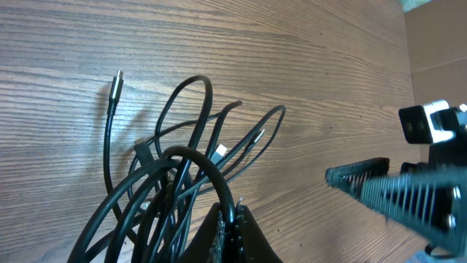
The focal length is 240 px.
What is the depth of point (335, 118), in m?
0.506
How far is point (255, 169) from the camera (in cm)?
36.7
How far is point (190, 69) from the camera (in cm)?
31.7
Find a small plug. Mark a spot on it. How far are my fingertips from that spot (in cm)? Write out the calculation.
Where the fingertips would meet: at (231, 215), depth ≈ 9.5 cm
Small plug: at (117, 84), depth ≈ 26.0 cm
Ahead = object depth − fingertip depth = 26.0 − 9.5 = 16.5 cm
Right of the fingertips ≈ -12.7 cm
Down from the fingertips ≈ -8.6 cm
Straight-line distance = √(ahead² + right² + down²) = √(16.5² + (-12.7)² + (-8.6)²) = 22.5 cm
